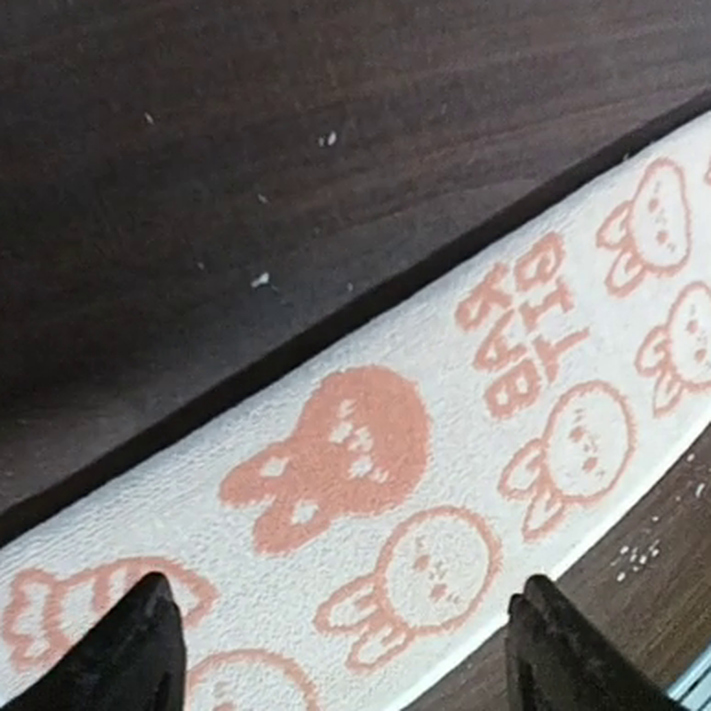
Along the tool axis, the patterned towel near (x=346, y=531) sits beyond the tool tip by 6.8 cm.
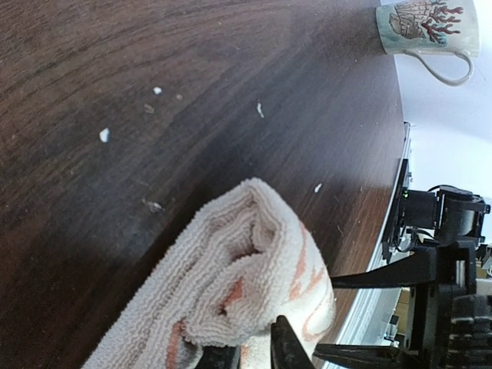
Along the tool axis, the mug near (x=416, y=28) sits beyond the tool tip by 24.6 cm.
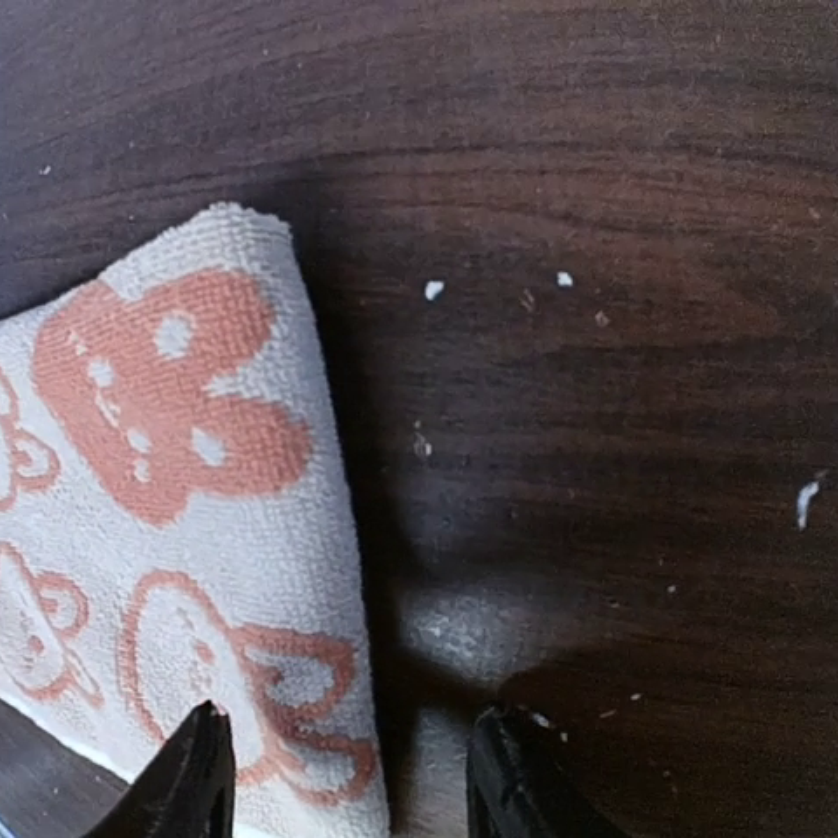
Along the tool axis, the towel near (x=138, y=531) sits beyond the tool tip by 3.7 cm.
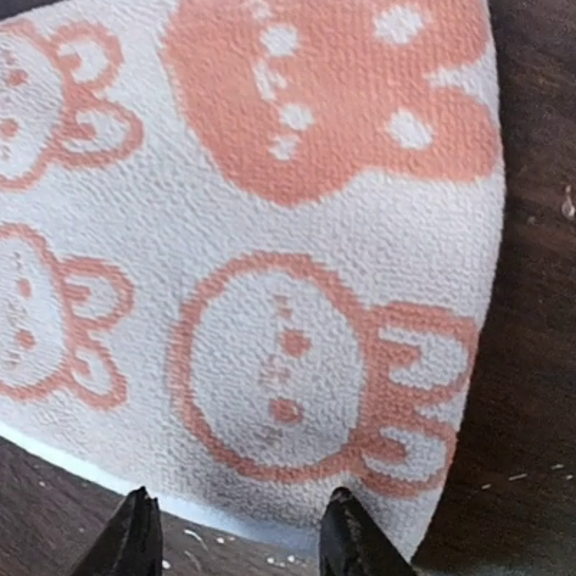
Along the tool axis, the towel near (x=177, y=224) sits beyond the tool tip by 3.6 cm.
